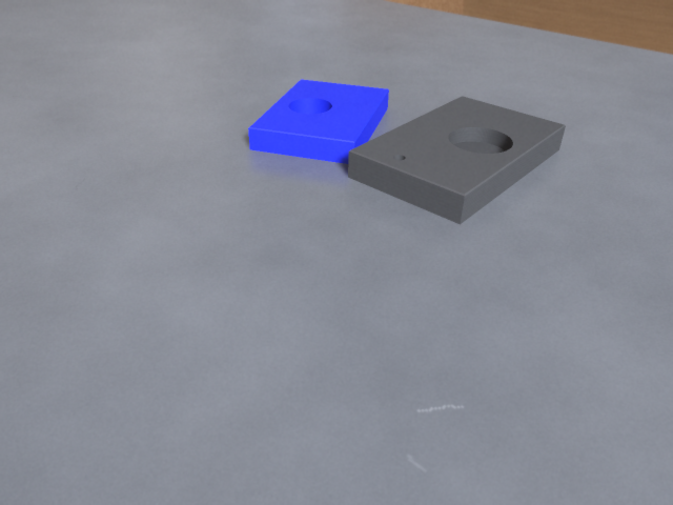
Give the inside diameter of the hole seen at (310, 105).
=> ~2.1 cm.
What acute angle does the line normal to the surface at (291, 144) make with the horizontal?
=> ~0 degrees.
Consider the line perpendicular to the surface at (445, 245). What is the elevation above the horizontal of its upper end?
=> ~90 degrees.
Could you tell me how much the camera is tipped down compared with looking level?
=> ~35 degrees.
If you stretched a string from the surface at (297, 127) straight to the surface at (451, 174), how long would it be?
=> ~7.6 cm.
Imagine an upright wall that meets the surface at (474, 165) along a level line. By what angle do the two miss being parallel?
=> ~90 degrees.
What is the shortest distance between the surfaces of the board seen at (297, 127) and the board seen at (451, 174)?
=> ~0.6 cm.
